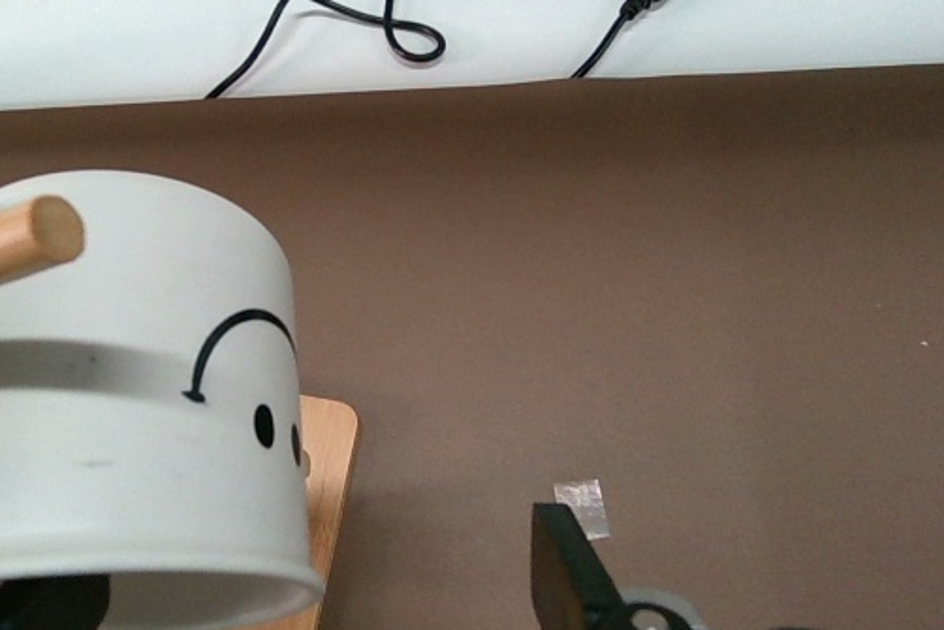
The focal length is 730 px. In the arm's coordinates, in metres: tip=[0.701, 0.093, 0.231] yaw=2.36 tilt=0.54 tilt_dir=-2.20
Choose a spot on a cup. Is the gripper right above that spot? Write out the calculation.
Cup: at (93, 414)
Going straight down, the gripper lands at: (323, 524)
Gap right in the image ≈ -0.033 m
Gap up in the image ≈ 0.015 m
Image right, in the arm's axes = (cos(yaw), sin(yaw)) = (cos(2.36), sin(2.36)) = (-0.710, 0.704)
Image up, in the arm's axes = (-sin(yaw), cos(yaw)) = (-0.704, -0.710)
Move = gap right × image right + gap up × image up = -0.033 × (-0.710, 0.704) + 0.015 × (-0.704, -0.710) = (0.013, -0.034) m
New position = tip + move = (0.701, 0.093) + (0.013, -0.034) = (0.714, 0.059) m
Distance to move = √(0.013² + (-0.034)²) = 0.036 m
Lined up (within 0.02 m)? 0.036 ≥ 0.02, so no
